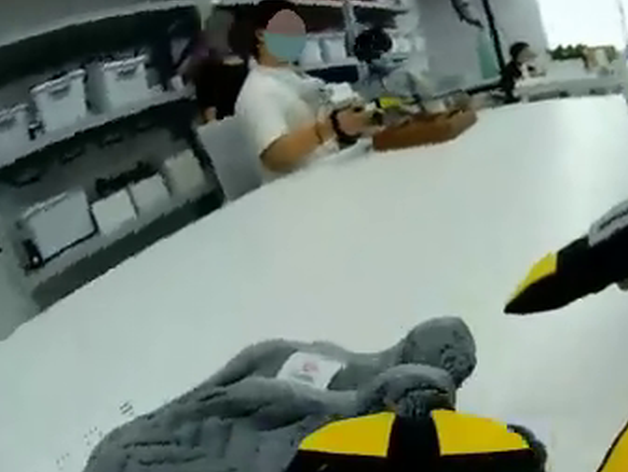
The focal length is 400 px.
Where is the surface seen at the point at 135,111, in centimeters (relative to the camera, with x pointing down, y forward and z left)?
(-62.6, 184.0, 96.2)

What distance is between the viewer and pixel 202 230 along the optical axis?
88.9 centimetres

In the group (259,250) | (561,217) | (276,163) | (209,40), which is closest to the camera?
(561,217)

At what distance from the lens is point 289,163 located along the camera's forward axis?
49.28 inches

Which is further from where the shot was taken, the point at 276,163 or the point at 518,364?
the point at 276,163

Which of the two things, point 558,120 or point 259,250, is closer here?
point 259,250

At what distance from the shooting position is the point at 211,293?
50.1 centimetres

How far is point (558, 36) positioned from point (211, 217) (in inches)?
192.48

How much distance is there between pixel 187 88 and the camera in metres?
2.071

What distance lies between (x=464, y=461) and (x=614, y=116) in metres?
1.108

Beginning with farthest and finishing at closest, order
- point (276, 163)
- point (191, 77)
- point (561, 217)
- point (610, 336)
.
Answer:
point (191, 77)
point (276, 163)
point (561, 217)
point (610, 336)

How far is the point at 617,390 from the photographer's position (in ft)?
0.523

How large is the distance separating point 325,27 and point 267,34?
258.9 cm

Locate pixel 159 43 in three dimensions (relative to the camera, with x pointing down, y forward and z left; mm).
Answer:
(-1372, 2525, 1220)

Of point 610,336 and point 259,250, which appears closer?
point 610,336

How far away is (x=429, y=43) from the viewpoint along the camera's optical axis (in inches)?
187.22

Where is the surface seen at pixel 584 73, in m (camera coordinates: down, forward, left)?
(-1.342, 2.417, -2.079)

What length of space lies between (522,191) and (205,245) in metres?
0.564

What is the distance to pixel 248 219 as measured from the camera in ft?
2.694

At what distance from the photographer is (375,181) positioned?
78.5 cm

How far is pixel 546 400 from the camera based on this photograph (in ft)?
0.590

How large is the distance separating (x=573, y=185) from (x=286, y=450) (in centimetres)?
49.5

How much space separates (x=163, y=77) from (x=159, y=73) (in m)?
0.042
